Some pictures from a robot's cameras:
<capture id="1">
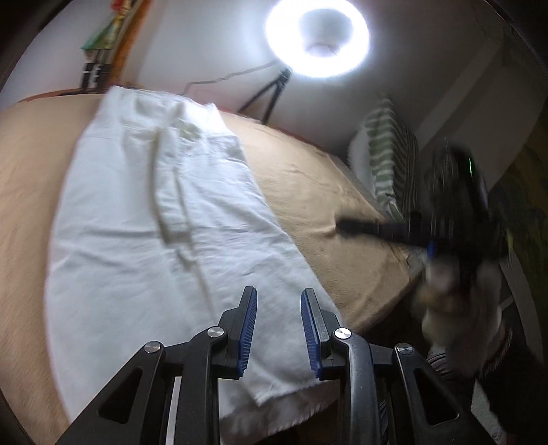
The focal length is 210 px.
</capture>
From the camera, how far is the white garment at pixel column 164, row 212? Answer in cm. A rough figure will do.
approximately 17 cm

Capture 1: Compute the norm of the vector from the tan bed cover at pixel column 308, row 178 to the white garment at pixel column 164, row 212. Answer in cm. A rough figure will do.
approximately 33 cm

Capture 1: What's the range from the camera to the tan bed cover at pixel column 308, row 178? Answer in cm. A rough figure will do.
approximately 44 cm

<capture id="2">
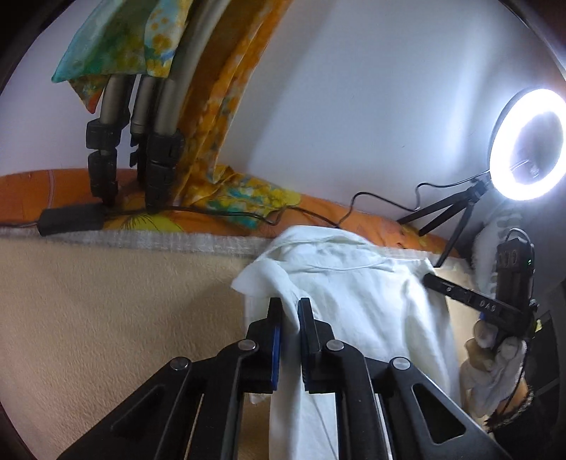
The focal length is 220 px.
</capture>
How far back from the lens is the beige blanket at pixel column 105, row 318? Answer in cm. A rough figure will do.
approximately 9 cm

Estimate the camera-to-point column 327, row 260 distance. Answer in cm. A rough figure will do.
approximately 19 cm

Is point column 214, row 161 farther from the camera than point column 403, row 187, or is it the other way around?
point column 403, row 187

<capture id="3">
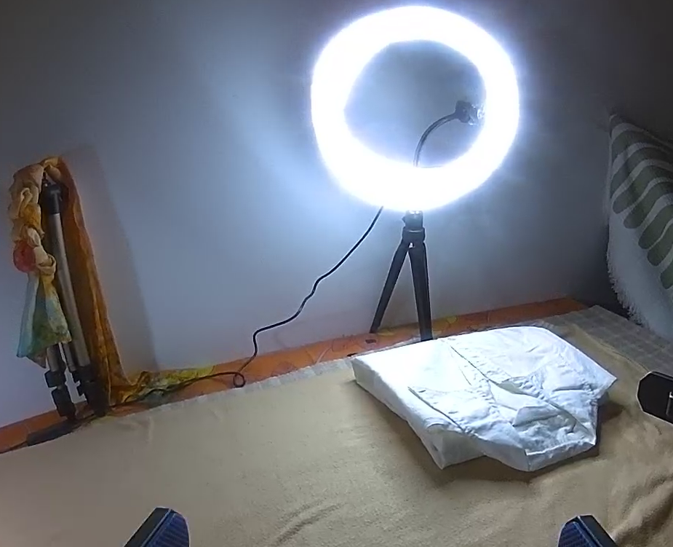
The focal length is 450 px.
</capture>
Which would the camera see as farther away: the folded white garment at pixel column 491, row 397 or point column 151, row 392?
point column 151, row 392

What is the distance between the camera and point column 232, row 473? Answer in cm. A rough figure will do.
approximately 39 cm

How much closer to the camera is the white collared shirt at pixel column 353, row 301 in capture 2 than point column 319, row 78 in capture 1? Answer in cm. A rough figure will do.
40 cm

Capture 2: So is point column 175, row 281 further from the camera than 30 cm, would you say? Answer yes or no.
no

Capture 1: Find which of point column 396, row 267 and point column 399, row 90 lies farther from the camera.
point column 399, row 90

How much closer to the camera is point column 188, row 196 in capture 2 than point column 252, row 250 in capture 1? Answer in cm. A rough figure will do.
3 cm

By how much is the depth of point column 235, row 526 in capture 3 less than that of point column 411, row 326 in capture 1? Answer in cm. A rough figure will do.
35 cm

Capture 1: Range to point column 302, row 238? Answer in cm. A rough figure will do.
approximately 28 cm

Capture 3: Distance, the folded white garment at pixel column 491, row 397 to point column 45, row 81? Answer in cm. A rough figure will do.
approximately 66 cm

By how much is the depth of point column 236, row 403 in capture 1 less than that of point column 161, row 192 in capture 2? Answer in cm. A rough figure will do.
4 cm

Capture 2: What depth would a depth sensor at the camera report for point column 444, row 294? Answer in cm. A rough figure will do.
approximately 19 cm

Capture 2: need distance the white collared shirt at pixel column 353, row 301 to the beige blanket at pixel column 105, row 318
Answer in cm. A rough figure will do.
approximately 18 cm

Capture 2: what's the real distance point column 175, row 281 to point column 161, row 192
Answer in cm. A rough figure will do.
approximately 7 cm

